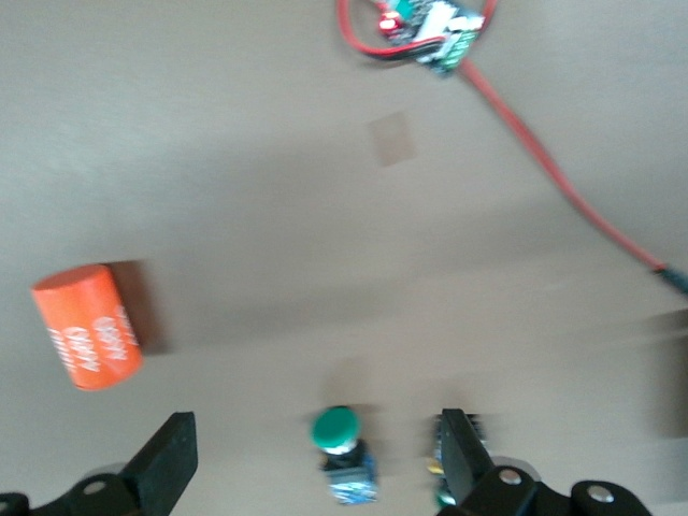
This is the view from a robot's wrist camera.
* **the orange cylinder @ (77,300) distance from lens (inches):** 10.9
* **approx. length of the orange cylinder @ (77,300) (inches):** 3.5
